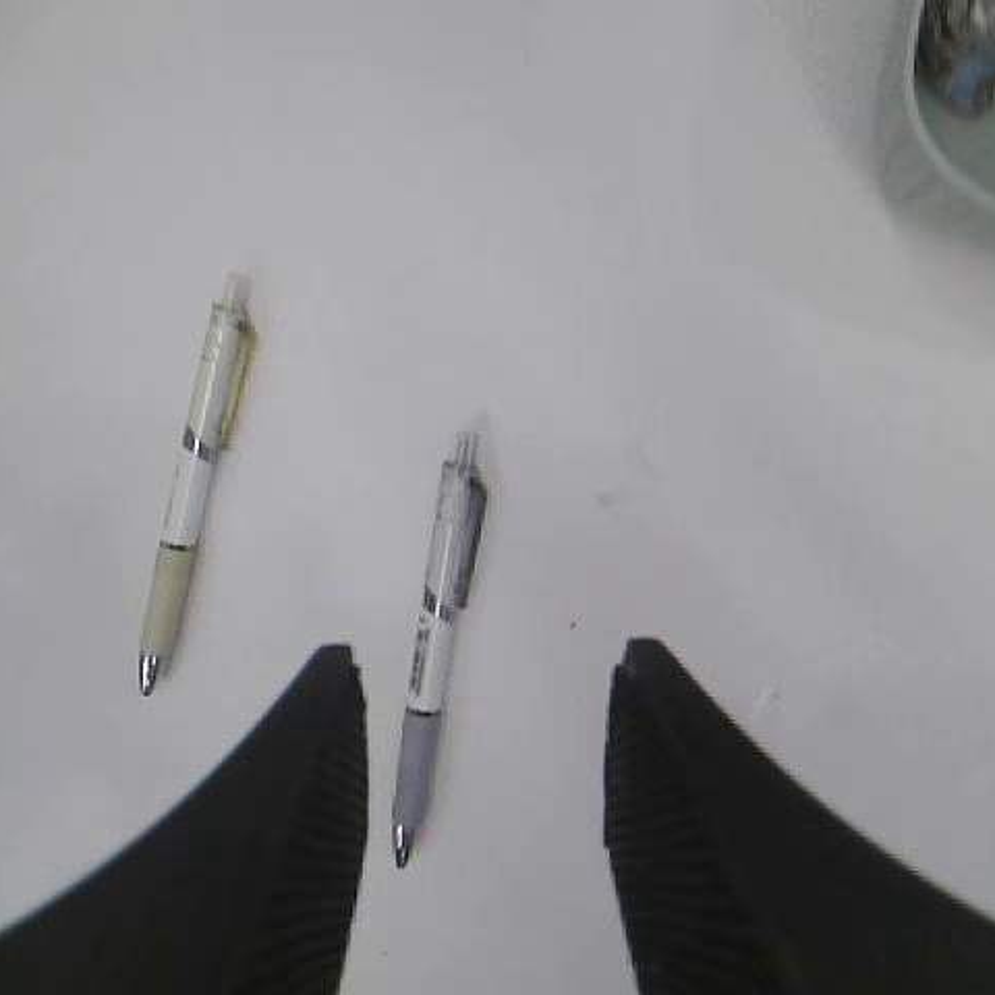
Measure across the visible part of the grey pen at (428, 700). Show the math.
True span ≈ 14.8 cm
Edges: (401, 867), (472, 433)
Span in the image = sqrt((472 - 401)^2 + (867 - 433)^2) = 440 px
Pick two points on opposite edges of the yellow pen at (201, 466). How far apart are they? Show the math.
True span ≈ 14.6 cm
Edges: (152, 690), (242, 281)
Span in the image = sqrt((242 - 152)^2 + (690 - 281)^2) = 419 px
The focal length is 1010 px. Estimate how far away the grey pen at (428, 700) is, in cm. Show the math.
Depth = focal length * true span / span in the image = 1010 * 14.8 / 440 = 34.0 cm
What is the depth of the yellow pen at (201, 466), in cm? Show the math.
Depth = focal length * true span / span in the image = 1010 * 14.6 / 419 = 35.2 cm
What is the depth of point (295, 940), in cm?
8.2
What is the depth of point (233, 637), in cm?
35.6
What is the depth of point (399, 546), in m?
0.344
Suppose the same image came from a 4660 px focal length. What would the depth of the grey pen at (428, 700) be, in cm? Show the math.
Depth = focal length * true span / span in the image = 4660 * 14.8 / 440 = 156.7 cm
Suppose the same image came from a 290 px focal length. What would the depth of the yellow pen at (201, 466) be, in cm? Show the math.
Depth = focal length * true span / span in the image = 290 * 14.6 / 419 = 10.1 cm
